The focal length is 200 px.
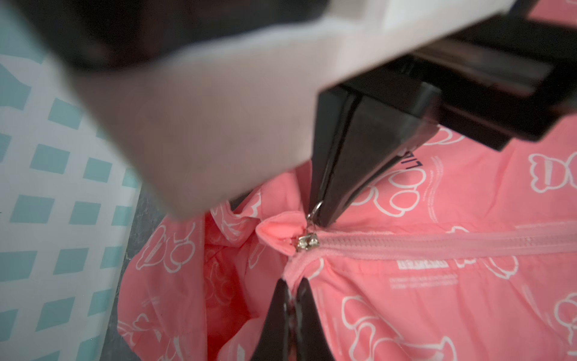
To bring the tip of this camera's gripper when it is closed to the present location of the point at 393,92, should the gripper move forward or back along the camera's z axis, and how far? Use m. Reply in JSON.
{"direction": "back", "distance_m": 0.023}

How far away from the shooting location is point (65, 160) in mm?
285

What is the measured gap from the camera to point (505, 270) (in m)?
0.133

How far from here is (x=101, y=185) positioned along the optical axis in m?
0.323

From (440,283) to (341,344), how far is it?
0.072 meters

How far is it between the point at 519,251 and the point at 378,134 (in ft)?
0.477

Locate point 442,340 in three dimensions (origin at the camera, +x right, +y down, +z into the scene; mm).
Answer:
(90, 92, 119)

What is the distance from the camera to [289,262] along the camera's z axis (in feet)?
0.347

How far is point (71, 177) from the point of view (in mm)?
291

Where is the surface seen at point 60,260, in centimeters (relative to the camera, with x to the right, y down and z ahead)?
(-31.8, 11.0, 27.8)

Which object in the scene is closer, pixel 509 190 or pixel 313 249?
pixel 313 249

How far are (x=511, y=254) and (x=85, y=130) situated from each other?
0.504m

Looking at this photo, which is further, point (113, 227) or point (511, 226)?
point (113, 227)

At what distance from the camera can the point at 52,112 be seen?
27.4 cm

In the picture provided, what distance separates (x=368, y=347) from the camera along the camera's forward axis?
0.116m

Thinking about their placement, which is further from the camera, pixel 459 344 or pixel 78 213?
pixel 78 213

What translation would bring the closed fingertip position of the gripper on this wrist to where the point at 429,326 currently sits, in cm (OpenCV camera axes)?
(8.3, 3.4, 2.5)

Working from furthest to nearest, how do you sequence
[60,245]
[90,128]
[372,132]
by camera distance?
[90,128] > [60,245] > [372,132]

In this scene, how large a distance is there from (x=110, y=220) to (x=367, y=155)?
42.0cm

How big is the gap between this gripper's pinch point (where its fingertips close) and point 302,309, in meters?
0.024

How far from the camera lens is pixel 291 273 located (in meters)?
0.097

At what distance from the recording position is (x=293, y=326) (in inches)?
2.72

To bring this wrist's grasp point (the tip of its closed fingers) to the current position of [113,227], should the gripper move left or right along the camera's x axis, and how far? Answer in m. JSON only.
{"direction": "left", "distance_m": 0.296}

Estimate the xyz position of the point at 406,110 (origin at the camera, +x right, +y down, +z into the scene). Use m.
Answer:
(0.041, -0.021, 0.070)

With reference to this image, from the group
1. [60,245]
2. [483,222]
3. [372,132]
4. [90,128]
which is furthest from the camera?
[90,128]

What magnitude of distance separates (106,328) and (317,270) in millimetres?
347

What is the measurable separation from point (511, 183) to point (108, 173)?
49.7cm
